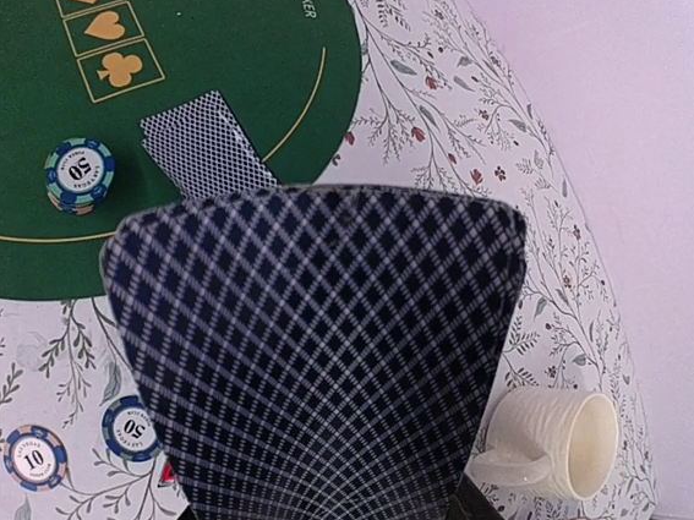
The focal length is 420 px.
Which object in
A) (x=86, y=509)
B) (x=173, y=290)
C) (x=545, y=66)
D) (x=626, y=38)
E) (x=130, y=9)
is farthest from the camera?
(x=545, y=66)

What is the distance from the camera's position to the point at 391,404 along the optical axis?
0.063 m

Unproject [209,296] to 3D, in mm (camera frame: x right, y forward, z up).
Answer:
(-17, 48, -4)

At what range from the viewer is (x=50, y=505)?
0.554ft

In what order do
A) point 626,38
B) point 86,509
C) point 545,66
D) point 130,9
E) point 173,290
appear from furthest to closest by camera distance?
point 545,66
point 626,38
point 130,9
point 86,509
point 173,290

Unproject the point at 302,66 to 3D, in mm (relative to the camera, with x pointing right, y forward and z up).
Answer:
(-35, 318, 160)

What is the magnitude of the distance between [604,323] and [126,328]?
1.784 feet

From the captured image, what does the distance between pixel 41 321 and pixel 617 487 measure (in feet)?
2.102

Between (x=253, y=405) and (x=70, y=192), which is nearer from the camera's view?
(x=253, y=405)

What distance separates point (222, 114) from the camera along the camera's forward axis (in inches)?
10.67

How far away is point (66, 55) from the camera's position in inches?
8.90

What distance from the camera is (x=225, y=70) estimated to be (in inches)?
11.18

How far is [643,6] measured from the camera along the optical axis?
0.314 meters

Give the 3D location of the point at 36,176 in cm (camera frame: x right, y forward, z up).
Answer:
(-19.2, 20.5, 5.2)

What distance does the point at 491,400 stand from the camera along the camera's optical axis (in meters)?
0.335

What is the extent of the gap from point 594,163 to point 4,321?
58.8 centimetres

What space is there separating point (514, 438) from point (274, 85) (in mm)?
337

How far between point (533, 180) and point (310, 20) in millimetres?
293

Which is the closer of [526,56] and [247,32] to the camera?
[247,32]

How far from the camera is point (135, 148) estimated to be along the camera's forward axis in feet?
0.789

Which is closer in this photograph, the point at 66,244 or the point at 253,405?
the point at 253,405

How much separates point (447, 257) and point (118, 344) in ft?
0.728

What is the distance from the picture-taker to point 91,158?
198 mm
